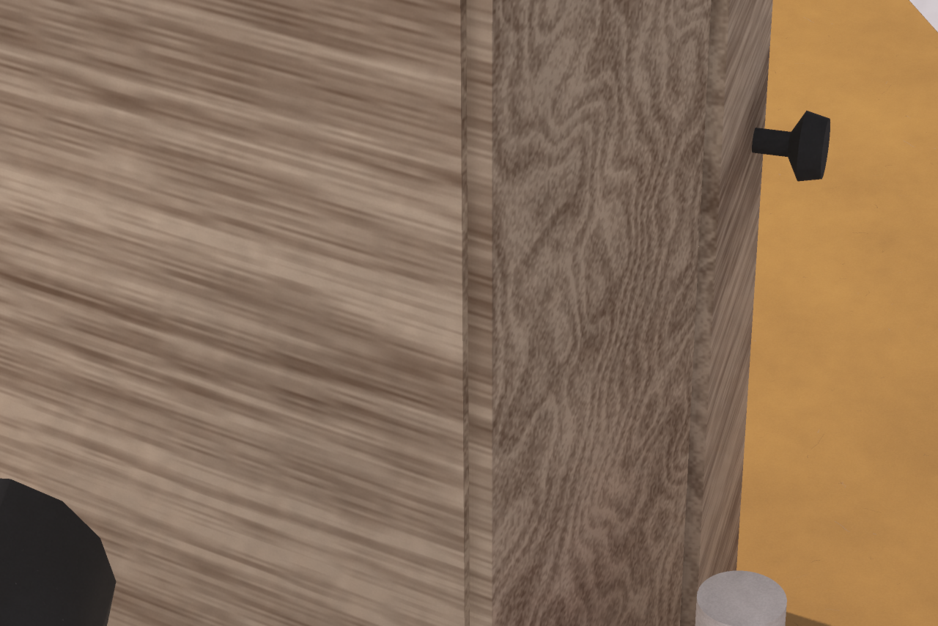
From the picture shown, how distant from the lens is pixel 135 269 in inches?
34.46

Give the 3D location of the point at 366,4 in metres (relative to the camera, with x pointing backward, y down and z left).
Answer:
(-0.771, -0.091, 0.030)

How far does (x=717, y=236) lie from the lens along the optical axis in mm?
952

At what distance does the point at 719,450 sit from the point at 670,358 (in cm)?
10.3

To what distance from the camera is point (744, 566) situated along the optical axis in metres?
1.20

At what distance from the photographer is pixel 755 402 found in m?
1.31

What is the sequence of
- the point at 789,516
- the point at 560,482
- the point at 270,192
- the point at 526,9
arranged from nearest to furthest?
the point at 526,9
the point at 270,192
the point at 560,482
the point at 789,516

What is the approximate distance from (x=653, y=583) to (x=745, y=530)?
22.2 cm

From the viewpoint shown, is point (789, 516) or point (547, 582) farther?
point (789, 516)

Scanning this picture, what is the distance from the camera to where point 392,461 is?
85.7cm

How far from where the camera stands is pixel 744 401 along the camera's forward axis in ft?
3.64

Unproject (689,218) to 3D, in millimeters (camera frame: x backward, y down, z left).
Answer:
(-936, -34, -79)

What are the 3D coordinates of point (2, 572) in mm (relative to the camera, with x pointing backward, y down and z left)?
(-758, 75, 135)

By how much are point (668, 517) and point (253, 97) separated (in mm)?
278

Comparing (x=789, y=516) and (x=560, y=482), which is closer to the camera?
(x=560, y=482)

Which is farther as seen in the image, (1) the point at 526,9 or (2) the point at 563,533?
(2) the point at 563,533

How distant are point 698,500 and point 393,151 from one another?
278 mm

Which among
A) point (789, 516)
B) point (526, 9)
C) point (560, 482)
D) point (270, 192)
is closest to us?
point (526, 9)

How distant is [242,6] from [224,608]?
9.58 inches

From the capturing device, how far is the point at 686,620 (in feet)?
3.44

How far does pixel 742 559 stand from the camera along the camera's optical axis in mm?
1201

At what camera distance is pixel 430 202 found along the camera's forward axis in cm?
79.6

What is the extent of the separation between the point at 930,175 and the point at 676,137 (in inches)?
24.73
